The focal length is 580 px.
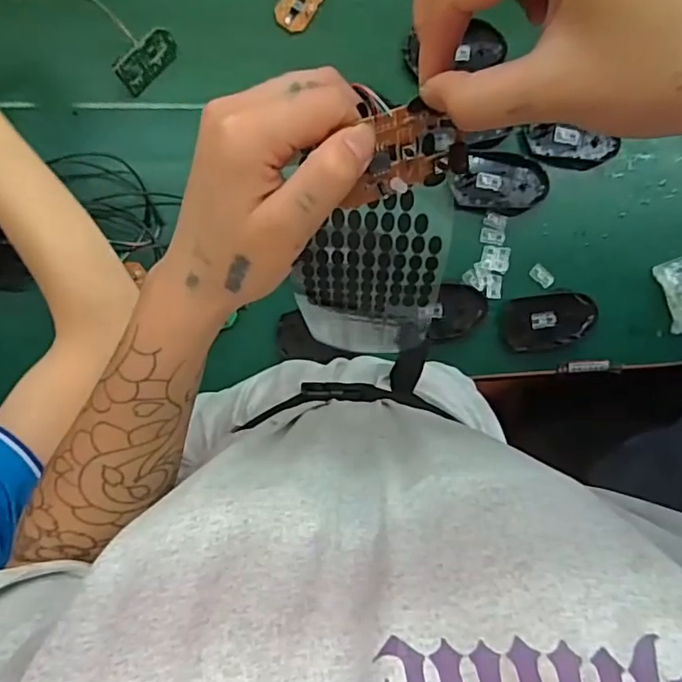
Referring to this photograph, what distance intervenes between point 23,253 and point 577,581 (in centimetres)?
40.6

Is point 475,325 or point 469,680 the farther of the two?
point 475,325

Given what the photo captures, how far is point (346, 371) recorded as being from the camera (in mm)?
478

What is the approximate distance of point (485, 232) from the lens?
25.90 inches

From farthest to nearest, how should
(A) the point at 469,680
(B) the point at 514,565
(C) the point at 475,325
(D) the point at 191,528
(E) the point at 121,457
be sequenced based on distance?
(C) the point at 475,325, (E) the point at 121,457, (D) the point at 191,528, (B) the point at 514,565, (A) the point at 469,680

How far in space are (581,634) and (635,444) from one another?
2.179 ft

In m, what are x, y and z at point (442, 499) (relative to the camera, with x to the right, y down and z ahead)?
(0.042, 0.066, 0.242)

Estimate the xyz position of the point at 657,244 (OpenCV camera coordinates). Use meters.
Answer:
(0.379, -0.116, 0.695)

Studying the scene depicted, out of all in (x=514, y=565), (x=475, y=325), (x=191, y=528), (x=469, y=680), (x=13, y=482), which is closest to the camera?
(x=469, y=680)

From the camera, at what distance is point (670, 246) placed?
27.52 inches

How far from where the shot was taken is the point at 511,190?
65.8 cm

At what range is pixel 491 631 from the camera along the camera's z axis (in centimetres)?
19.0

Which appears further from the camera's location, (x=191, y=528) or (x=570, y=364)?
(x=570, y=364)

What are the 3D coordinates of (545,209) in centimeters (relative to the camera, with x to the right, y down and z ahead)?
(23.7, -15.2, 67.0)

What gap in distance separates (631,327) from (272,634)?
0.637 meters

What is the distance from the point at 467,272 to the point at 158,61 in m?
0.396

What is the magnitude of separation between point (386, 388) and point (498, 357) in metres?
0.260

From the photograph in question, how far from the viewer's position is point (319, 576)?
0.215m

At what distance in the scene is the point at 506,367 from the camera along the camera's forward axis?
67.4 centimetres

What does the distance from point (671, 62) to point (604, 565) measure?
0.169 m

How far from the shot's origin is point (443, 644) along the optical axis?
0.186m

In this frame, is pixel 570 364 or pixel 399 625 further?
pixel 570 364

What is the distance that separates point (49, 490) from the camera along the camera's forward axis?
316 millimetres
